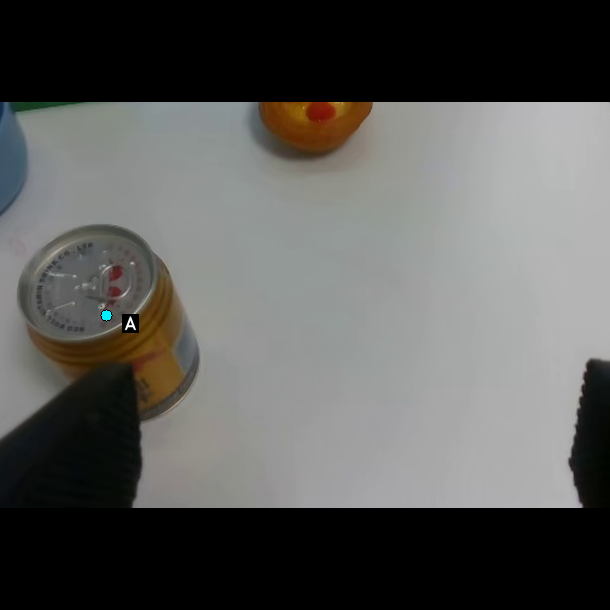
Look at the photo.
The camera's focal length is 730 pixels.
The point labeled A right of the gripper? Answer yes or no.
No
